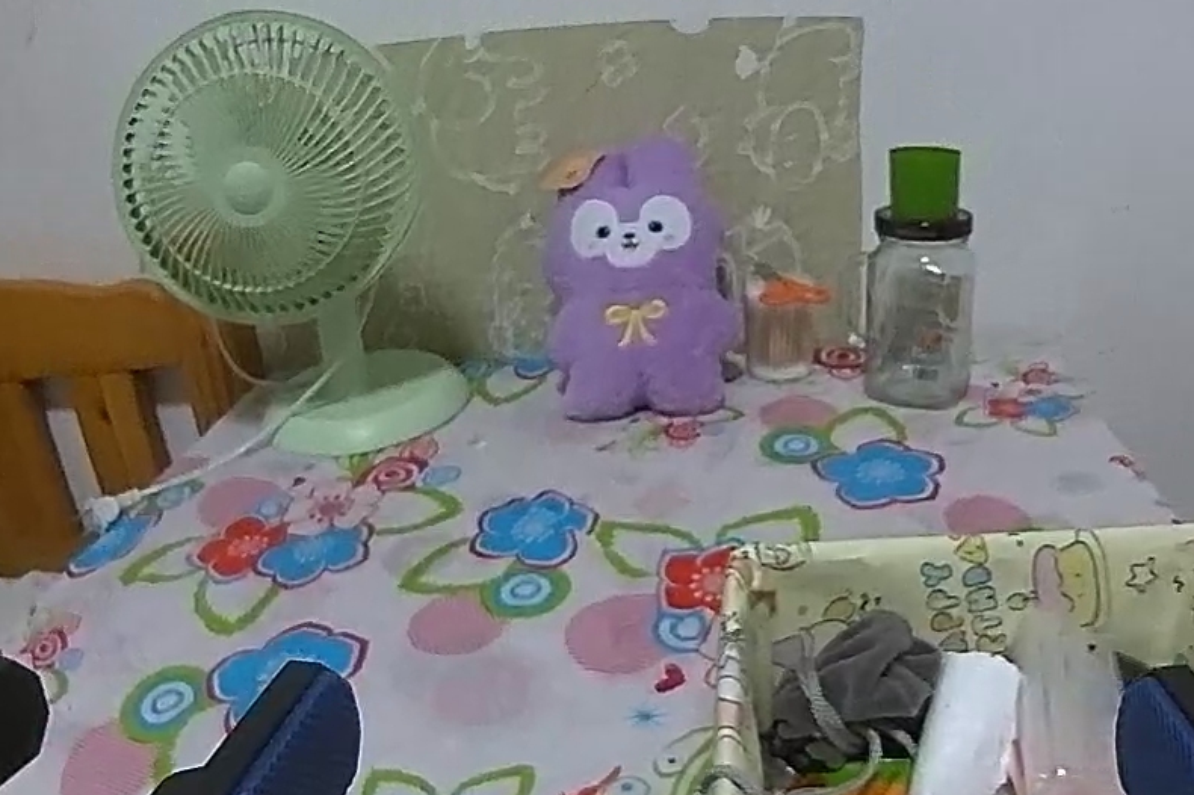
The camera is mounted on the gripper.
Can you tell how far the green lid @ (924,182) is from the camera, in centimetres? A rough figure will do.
Approx. 63 centimetres.

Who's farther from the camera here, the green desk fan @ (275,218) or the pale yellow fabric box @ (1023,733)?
The green desk fan.

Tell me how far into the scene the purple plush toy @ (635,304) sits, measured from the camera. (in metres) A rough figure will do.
Approx. 0.67 metres.

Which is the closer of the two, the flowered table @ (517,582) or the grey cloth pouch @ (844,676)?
The grey cloth pouch.

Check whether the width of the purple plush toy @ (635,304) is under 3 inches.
No.

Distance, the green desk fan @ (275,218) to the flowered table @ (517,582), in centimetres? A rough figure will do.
Approx. 28 centimetres.

